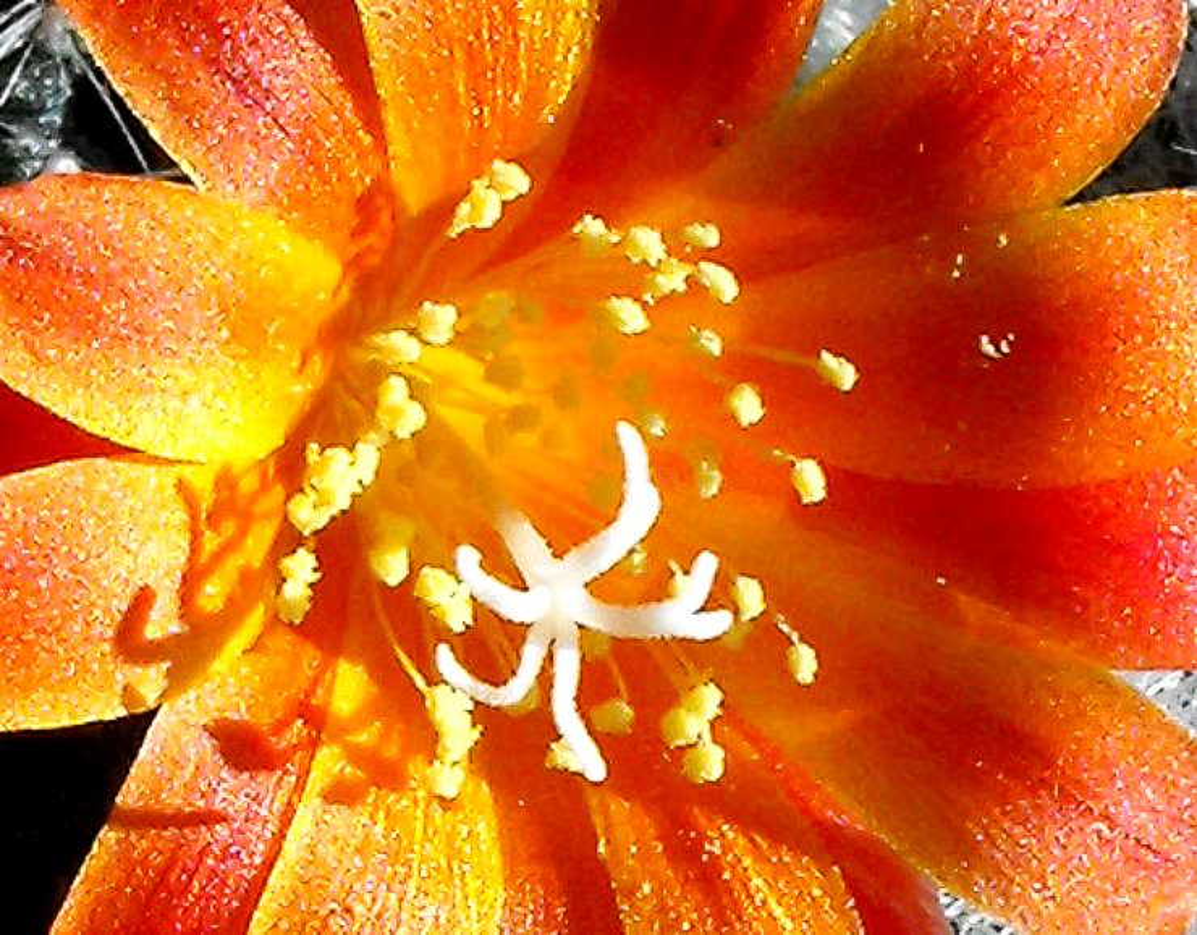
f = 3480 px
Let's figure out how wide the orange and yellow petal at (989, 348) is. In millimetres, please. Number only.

8

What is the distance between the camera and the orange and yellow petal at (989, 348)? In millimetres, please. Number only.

105

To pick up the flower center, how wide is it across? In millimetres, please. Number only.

16

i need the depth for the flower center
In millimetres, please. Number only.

109

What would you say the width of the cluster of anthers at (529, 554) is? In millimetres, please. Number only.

17

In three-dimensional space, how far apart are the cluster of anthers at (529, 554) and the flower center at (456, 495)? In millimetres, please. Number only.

6

